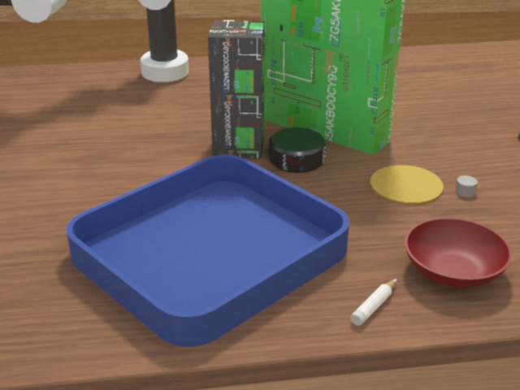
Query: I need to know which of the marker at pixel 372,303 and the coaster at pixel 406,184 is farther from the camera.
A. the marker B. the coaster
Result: B. the coaster
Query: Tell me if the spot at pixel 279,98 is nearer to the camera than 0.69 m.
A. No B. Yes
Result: A. No
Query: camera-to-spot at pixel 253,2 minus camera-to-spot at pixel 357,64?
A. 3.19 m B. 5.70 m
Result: A. 3.19 m
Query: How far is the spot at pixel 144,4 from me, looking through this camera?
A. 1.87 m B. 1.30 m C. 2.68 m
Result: B. 1.30 m
